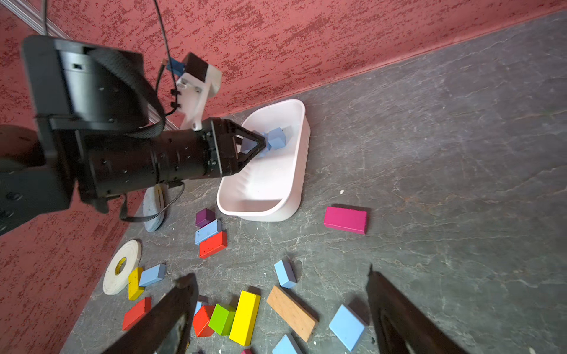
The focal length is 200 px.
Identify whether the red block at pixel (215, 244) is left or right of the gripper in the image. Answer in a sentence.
In this image, the red block at pixel (215, 244) sits on the gripper's left.
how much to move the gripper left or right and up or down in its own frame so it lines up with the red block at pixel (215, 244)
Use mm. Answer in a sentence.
To center the red block at pixel (215, 244) on the tool axis, the gripper moves 130 millimeters left and 207 millimeters down.
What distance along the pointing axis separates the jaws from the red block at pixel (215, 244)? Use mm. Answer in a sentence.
Along where the gripper points, the separation between its tips and the red block at pixel (215, 244) is 233 millimeters.
